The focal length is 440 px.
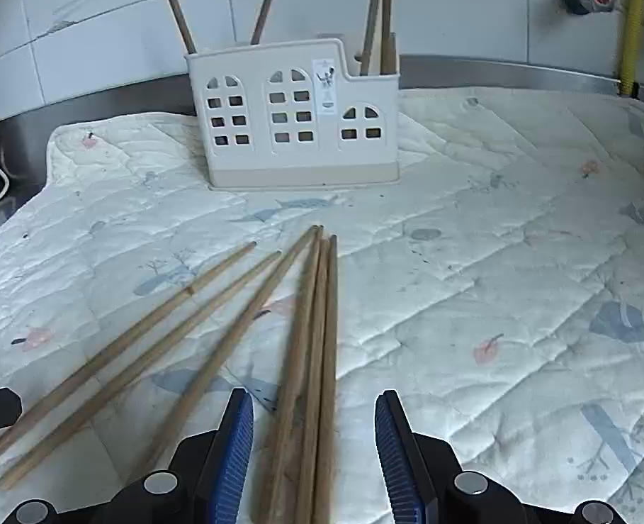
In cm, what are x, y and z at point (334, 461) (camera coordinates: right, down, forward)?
(0.6, 8.5, 17.3)

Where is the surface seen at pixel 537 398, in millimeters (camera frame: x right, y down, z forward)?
(106, 65, 188)

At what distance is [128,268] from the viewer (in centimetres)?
32.1

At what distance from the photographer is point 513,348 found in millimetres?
218

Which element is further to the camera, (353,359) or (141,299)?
(141,299)

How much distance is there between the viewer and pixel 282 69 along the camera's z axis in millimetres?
354

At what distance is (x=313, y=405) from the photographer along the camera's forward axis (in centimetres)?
19.5

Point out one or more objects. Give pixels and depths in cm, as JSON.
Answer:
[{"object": "cream plastic windowed holder", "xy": [301, 122], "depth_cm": 38.2}, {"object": "quilted white cloth", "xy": [524, 308], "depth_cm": 24.6}]

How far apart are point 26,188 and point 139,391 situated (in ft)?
1.872

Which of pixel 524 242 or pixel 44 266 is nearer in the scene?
pixel 524 242

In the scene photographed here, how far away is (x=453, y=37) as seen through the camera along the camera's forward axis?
1.364 feet

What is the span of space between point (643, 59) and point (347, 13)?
34.5 centimetres

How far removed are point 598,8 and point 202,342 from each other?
44.6 centimetres

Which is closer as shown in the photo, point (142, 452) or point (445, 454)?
point (445, 454)

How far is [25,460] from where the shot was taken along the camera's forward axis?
0.560ft

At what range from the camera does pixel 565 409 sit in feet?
0.587

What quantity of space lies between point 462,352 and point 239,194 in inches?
10.96

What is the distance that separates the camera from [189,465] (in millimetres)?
83
